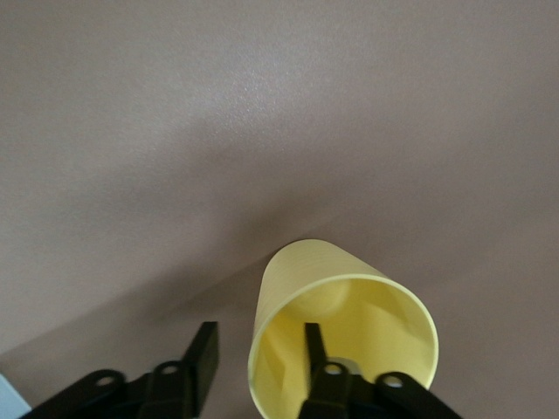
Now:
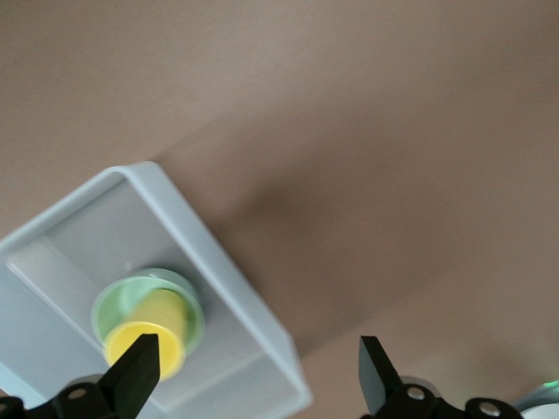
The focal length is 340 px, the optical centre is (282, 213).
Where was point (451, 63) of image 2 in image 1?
[536, 228]
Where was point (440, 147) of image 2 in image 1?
[508, 351]
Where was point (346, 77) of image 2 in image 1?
[365, 243]
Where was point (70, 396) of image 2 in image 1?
on the gripper
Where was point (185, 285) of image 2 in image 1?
out of view
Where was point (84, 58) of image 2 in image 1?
out of view
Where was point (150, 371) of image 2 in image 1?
on the gripper
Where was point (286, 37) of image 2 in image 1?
[265, 173]
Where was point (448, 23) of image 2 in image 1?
[538, 168]
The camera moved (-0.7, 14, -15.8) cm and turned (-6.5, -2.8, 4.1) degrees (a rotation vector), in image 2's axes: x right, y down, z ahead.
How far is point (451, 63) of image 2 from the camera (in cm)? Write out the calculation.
In image 1: (536, 228)
Lens distortion: small
With the camera's turn undone = (536, 228) rotated by (6.5, 2.8, -4.1) degrees = (563, 170)
Shift in x = 563 - 451 = 112 px
Pixels from centre = 563 - 282 = 281 px
Depth = (focal length * move right - pixels from centre * move ahead) / shift = (340 * (-0.7) - 281 * (-15.8)) / 112 = (-238 - (-4439.8)) / 112 = 4201.8 / 112 = 37.5 cm
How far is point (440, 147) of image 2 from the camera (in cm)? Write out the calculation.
In image 1: (508, 351)
Lens distortion: small
With the camera's turn undone = (508, 351) rotated by (6.5, 2.8, -4.1) degrees = (532, 295)
Shift in y = 295 - 147 = 148 px
Pixels from centre = 295 - 213 = 82 px
Depth = (focal length * move down - pixels from centre * move ahead) / shift = (340 * 14 - 82 * (-15.8)) / 148 = (4760 - (-1295.6)) / 148 = 6055.6 / 148 = 40.9 cm
